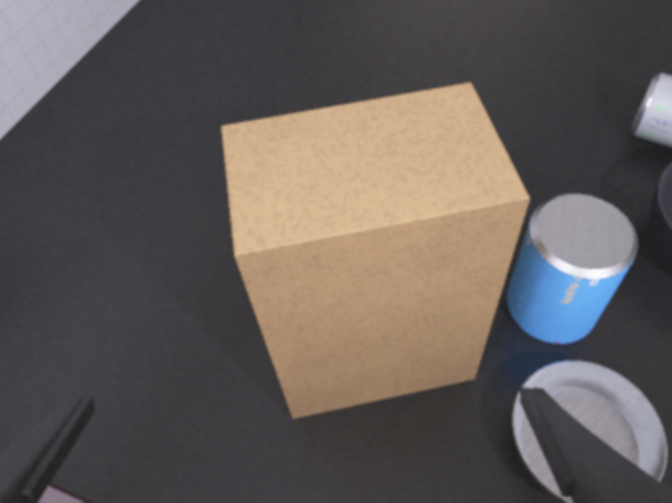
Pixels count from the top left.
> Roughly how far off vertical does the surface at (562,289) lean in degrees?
~0 degrees
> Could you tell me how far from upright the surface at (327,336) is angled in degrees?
~0 degrees
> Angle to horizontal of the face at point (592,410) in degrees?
~0 degrees
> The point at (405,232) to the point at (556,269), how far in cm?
~16.7 centimetres
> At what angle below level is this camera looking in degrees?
~56 degrees
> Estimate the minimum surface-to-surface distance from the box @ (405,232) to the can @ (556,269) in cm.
~4.7 centimetres
